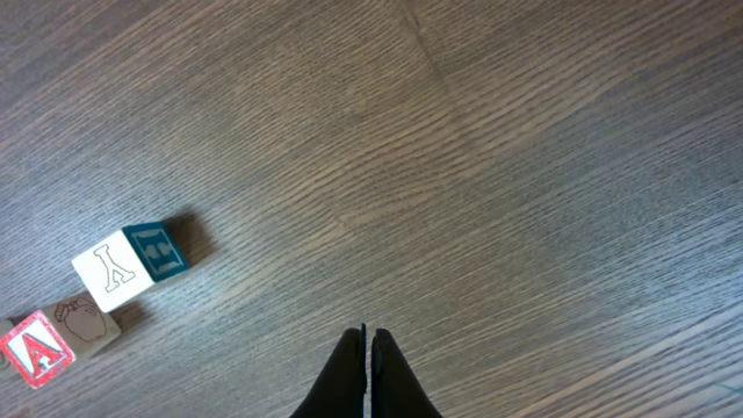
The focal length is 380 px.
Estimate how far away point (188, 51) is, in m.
0.187
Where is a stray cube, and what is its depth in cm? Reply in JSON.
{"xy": [135, 259], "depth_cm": 16.7}
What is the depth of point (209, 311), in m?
0.199
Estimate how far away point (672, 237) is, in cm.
17.8
